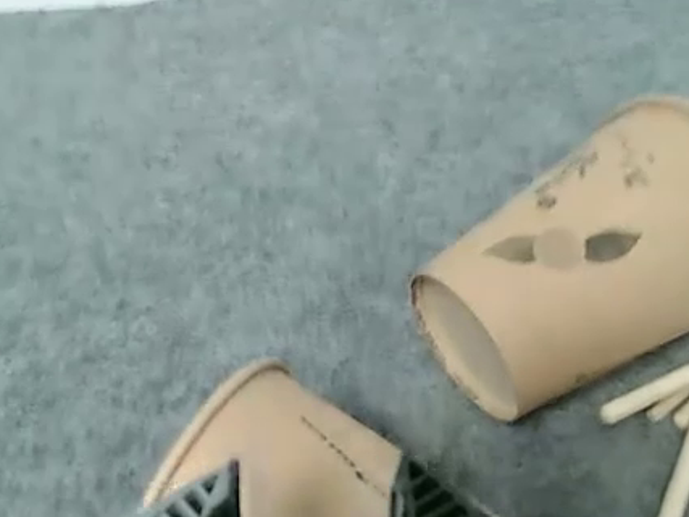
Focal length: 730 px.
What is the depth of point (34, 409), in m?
0.226
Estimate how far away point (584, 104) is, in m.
0.281
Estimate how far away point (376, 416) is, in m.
0.209
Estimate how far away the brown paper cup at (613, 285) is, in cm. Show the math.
True size ≈ 5.4 cm
Edge pixels: (555, 168), (646, 350)
Size in pixels = √((646 - 555)² + (350 - 168)²) = 203 px
Distance = focal length · true size / size in pixels = 730 · 5.4 / 203 = 19.4 cm
